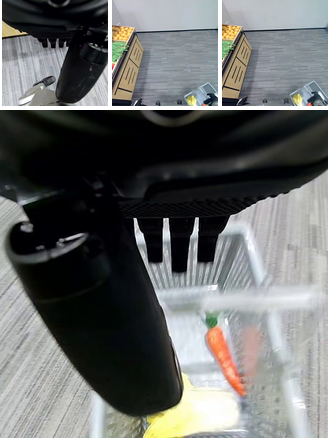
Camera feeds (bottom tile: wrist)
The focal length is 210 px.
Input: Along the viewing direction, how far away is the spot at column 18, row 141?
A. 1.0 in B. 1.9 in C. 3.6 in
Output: B
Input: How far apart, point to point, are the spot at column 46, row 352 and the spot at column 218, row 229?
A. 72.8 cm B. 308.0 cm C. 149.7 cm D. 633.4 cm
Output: A
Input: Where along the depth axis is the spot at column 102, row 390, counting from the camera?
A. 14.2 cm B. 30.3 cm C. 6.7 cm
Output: C
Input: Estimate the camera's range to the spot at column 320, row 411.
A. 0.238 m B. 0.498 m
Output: B
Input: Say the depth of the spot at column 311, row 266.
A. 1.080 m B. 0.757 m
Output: B
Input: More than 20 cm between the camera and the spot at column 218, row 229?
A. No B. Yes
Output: A
